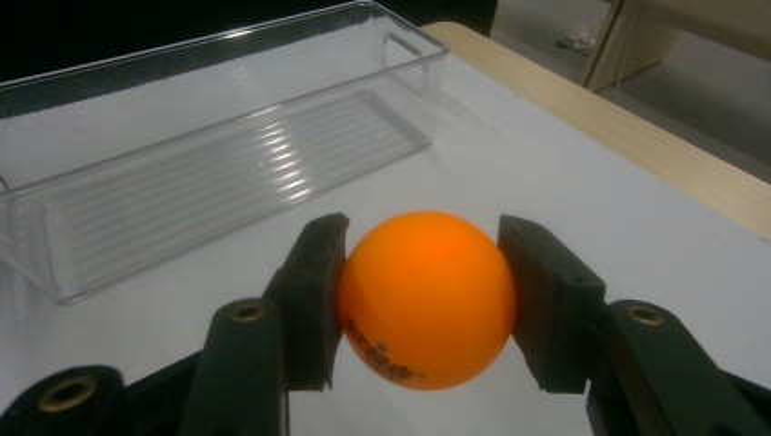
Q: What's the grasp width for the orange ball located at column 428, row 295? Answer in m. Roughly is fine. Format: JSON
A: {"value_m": 0.04}
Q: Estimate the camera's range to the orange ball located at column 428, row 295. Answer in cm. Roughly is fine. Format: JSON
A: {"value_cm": 8}
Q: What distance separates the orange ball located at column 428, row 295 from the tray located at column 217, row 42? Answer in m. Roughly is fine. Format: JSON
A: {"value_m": 0.25}
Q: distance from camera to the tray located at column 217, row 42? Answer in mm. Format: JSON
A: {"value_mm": 256}
